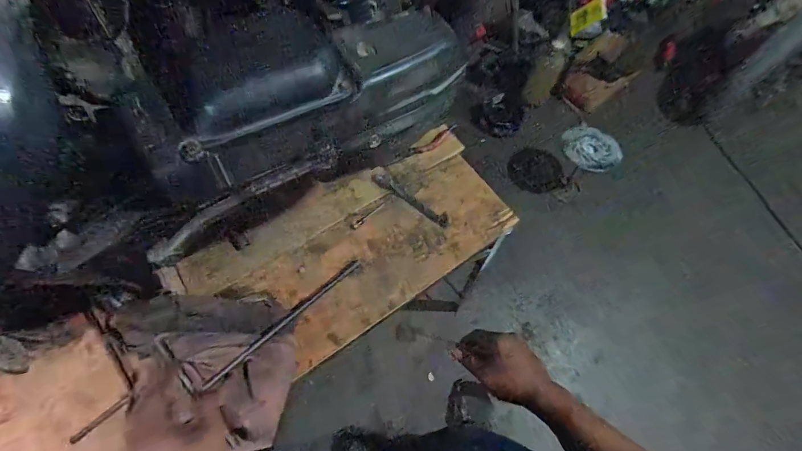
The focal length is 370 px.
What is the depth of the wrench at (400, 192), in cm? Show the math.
Edges: (371, 169), (447, 225)
Actual size parallel to the image plane: about 17.2 cm
Size in pixels = sqrt((447 - 371)^2 + (225 - 169)^2) = 94 px
Depth = focal length * actual size / size in pixels = 370 * 17.2 / 94 = 67.7 cm
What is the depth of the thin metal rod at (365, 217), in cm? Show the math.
Edges: (351, 228), (384, 203)
Actual size parallel to the image plane: about 7.6 cm
Size in pixels = sqrt((384 - 351)^2 + (228 - 203)^2) = 41 px
Depth = focal length * actual size / size in pixels = 370 * 7.6 / 41 = 68.6 cm
